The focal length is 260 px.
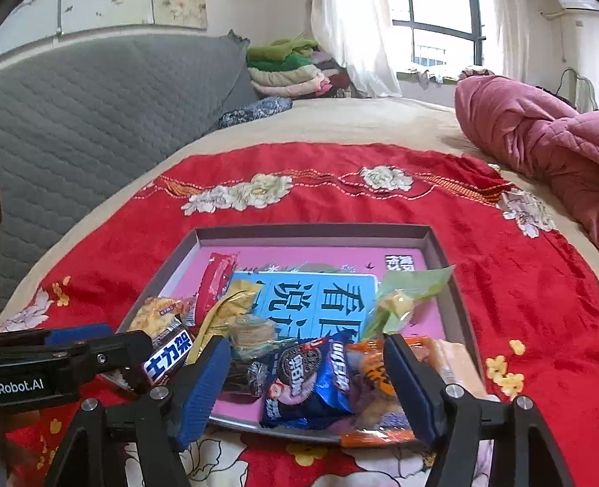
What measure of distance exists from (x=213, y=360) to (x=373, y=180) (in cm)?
40.0

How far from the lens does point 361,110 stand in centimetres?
108.6

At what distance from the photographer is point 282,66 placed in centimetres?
149.6

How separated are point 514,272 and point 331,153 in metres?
0.44

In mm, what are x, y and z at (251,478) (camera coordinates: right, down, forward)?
(-33, 150, 118)

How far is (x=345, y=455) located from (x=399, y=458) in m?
0.04

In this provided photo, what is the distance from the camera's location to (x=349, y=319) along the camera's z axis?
0.22 metres

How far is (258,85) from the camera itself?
1.58 meters

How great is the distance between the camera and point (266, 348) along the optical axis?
0.18m

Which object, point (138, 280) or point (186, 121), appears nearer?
point (138, 280)

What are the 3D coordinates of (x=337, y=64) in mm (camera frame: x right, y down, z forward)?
(335, -1680, 2016)

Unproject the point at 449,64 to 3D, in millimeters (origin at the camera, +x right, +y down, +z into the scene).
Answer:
(1840, -2333, 2347)

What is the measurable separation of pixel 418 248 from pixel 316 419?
22.5 cm

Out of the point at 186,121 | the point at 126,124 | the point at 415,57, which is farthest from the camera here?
the point at 415,57

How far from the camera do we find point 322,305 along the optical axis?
0.24 metres

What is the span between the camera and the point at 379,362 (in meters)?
0.14

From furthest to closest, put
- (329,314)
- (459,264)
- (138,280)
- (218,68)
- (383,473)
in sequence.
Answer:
(218,68) → (138,280) → (459,264) → (329,314) → (383,473)

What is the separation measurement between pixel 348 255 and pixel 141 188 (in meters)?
0.53

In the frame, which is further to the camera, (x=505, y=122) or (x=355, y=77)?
(x=355, y=77)

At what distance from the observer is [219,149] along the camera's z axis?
0.74m

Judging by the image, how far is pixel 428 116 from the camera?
96.5cm

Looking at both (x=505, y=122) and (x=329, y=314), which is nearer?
(x=329, y=314)

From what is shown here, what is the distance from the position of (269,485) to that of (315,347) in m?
0.10
